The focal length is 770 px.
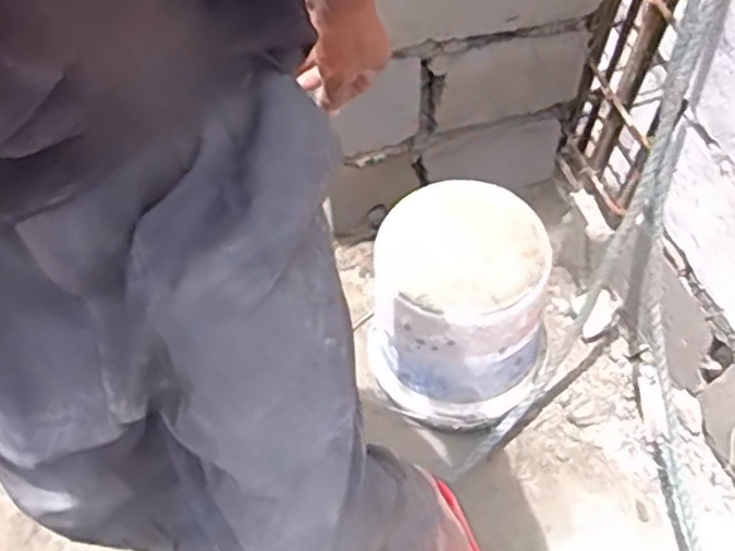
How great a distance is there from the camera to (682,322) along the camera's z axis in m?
1.28

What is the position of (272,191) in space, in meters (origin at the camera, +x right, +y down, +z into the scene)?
(-0.056, -0.050, 0.461)

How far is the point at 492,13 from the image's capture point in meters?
1.17

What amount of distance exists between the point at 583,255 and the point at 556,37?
41.8 centimetres

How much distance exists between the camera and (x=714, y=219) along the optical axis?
1.14 meters

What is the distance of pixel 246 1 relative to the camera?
439 millimetres

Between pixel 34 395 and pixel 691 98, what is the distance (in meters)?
0.96

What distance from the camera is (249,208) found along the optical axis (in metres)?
0.46

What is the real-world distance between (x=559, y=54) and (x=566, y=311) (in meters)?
0.49

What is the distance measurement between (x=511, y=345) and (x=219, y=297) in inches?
30.55

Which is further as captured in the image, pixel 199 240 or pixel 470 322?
pixel 470 322

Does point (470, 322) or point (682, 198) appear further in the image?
point (682, 198)

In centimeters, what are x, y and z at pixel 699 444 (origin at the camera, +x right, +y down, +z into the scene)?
(57.6, 29.4, 130.1)

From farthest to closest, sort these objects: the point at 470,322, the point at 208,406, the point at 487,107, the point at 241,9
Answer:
the point at 487,107, the point at 470,322, the point at 208,406, the point at 241,9

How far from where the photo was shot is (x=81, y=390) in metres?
0.57

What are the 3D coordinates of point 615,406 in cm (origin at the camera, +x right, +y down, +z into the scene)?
(45.0, 23.8, 136.9)

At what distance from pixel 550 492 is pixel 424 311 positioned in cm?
43.6

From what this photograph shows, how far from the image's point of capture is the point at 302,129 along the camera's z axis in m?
0.46

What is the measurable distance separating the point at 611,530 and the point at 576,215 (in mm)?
577

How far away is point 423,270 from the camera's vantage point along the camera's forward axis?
111.8cm

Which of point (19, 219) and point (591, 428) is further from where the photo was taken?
point (591, 428)

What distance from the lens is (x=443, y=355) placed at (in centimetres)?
115.8

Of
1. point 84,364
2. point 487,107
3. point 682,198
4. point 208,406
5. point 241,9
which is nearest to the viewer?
point 241,9
